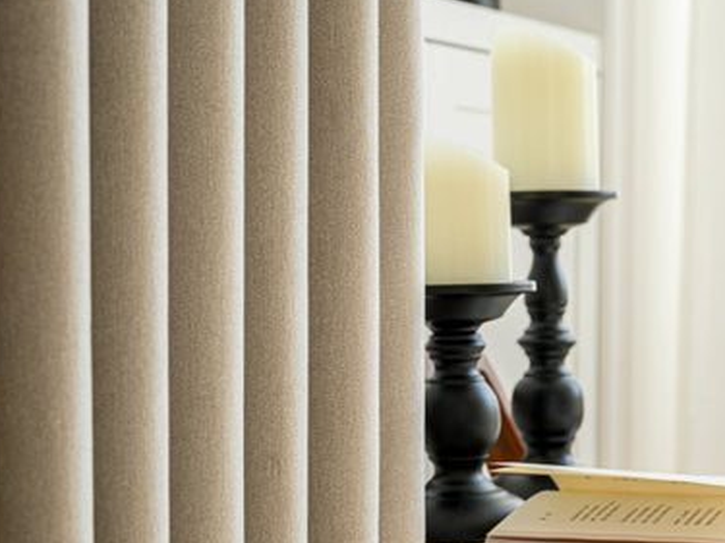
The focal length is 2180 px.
1. Estimate, in the real 3D scene, the distance from the black candle holder @ (550,335) to the white pillar candle @ (544,113). Tell me briefly.
It's about 17 cm.
2. Is it the white drawer cabinet @ (464,116) or the black candle holder @ (550,335) that's closer to the camera? Tell me briefly.
The nearer one is the black candle holder.
3. Could you work out the distance between point (679,194) and the white drawer cabinet @ (464,116)? Tell me briefly.
Approximately 26 cm.
4. Find the depth of point (679,194). Tell me briefly.
Close to 208 cm.
5. which one closer to camera, point (111,240) or point (439,259)? Tell me briefly.
Point (111,240), I think.
6. Between point (439,259) and point (111,240), how far is it? Tell me briefly.
They're about 30 cm apart.
7. What's the distance to the white pillar candle @ (544,113) from the camera position? Tell me briefly.
Somewhere near 153 cm.
8. What's the distance to point (669,254) from the camera position? Tell me briefly.
Close to 209 cm.
